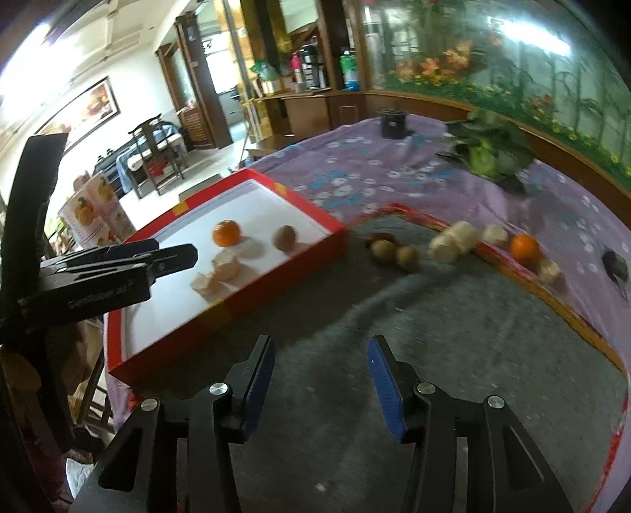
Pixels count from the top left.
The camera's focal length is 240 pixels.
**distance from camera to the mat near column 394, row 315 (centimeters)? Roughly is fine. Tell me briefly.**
The mat sits about 18 centimetres away.

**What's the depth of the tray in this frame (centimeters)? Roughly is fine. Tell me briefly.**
I'd say 19 centimetres.

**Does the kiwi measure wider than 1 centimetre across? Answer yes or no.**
yes

